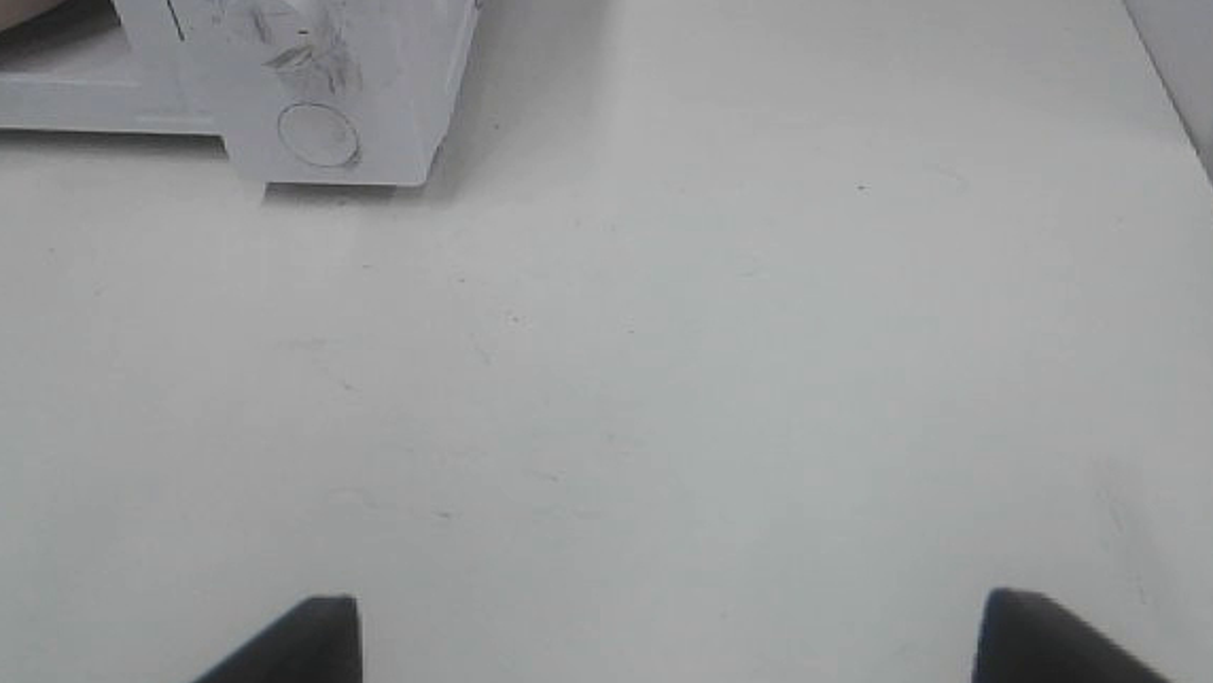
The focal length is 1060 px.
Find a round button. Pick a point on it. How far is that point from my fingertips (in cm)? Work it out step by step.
Where the fingertips would meet: pixel (668, 668), depth: about 12.0 cm
Round button: pixel (317, 132), depth: about 49.8 cm
Forward = object depth - fingertip depth = 49.8 - 12.0 = 37.8 cm
Right of the fingertips: about -16.4 cm
Down from the fingertips: about -15.3 cm
Straight-line distance = sqrt(forward^2 + right^2 + down^2) = sqrt(37.8^2 + (-16.4)^2 + (-15.3)^2) = 44.0 cm
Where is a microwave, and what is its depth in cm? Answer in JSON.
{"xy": [308, 43], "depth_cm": 44.5}
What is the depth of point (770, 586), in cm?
39.6
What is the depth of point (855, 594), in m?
0.39
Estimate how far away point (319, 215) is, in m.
0.53
